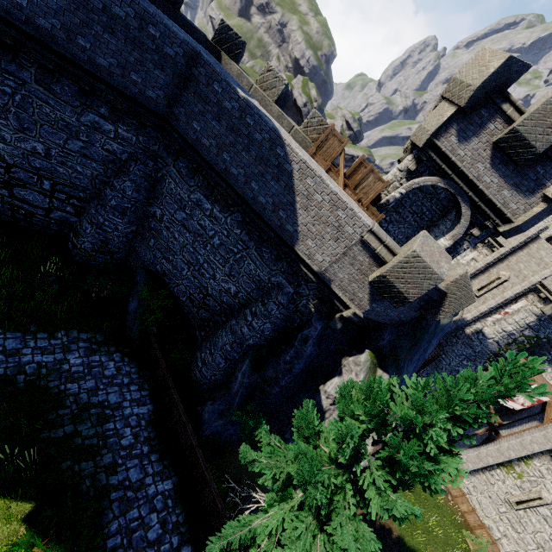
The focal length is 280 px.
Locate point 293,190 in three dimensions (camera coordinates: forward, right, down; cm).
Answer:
(972, 62, -302)

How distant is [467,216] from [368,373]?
7.91 meters

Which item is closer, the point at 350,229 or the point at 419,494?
the point at 350,229

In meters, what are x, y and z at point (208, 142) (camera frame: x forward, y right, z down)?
(10.24, -2.51, -4.95)

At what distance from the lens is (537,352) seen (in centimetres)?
2330

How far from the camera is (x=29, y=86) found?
30.4 feet

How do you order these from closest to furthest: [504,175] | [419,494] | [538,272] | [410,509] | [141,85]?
[410,509]
[141,85]
[504,175]
[419,494]
[538,272]

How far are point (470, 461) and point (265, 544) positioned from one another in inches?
834

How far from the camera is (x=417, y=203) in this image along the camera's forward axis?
1611 cm

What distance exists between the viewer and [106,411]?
10.0 meters

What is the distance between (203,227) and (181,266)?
8.19 feet

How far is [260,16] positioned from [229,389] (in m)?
95.0

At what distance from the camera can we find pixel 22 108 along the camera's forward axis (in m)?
9.63

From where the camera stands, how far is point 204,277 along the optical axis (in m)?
13.1

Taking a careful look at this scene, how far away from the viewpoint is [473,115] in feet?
34.5

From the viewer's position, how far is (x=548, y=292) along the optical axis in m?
20.0

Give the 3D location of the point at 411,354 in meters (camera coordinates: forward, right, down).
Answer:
(13.12, 6.46, 3.71)

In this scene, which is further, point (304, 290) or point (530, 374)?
point (304, 290)

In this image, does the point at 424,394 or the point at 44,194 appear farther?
the point at 44,194

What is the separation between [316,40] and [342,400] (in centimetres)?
9606

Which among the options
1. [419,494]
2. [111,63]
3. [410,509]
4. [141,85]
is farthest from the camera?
[419,494]

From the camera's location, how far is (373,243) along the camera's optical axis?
30.6 ft

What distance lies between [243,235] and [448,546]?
929 inches
